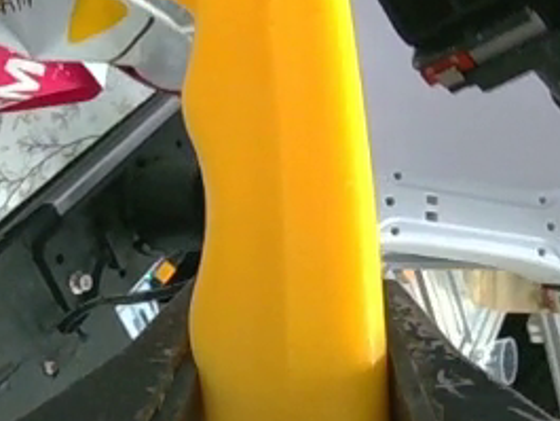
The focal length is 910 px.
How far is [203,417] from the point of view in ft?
0.337

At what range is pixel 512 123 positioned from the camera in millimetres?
836

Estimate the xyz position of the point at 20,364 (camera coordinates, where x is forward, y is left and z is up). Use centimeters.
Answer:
(53.5, 15.0, -8.9)

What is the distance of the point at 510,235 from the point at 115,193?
25.9cm

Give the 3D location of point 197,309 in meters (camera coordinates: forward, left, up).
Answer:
(0.106, 0.009, -0.011)

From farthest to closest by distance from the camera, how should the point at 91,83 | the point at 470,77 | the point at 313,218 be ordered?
the point at 91,83
the point at 470,77
the point at 313,218

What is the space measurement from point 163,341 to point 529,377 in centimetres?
134.1

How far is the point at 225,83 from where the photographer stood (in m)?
0.110

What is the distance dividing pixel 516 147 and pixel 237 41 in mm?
773

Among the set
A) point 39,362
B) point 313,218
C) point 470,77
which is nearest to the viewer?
point 313,218

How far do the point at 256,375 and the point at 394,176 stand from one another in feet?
1.547

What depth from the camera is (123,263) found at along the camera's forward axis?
602mm

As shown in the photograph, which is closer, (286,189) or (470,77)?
(286,189)

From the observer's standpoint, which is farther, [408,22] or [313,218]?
[408,22]

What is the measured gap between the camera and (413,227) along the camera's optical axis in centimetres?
56.0

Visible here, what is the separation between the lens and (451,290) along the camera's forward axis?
43.22 inches

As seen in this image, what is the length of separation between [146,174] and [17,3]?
12.47 inches

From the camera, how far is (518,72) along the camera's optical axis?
1.019 ft

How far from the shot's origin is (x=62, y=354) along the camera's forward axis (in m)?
0.563

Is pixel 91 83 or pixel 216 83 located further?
pixel 91 83

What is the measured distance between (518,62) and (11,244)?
13.20 inches

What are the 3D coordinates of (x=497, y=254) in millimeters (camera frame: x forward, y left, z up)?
(582, -140, -28)

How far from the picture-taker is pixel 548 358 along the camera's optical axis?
1.431 meters
